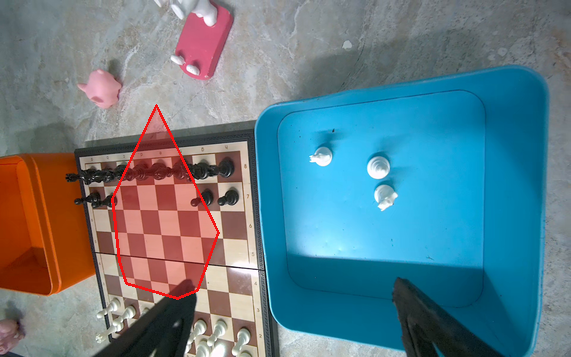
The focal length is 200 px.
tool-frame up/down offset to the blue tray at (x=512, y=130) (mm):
52 up
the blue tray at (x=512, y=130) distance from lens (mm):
137
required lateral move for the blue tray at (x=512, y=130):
right
